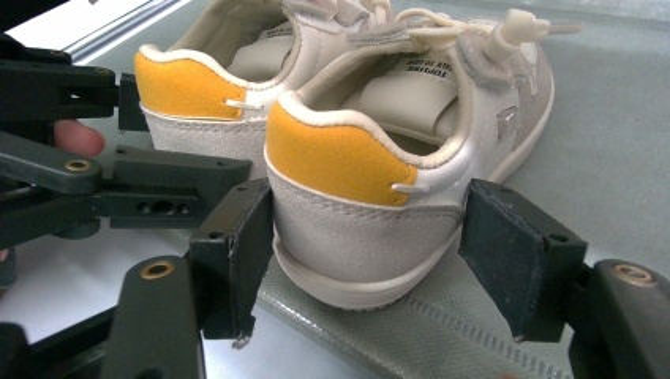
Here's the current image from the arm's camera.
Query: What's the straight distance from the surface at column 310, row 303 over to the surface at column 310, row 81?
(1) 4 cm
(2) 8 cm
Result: 2
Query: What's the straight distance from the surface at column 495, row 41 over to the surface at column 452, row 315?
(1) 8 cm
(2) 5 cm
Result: 1
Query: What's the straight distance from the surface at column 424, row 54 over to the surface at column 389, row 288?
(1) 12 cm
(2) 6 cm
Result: 2
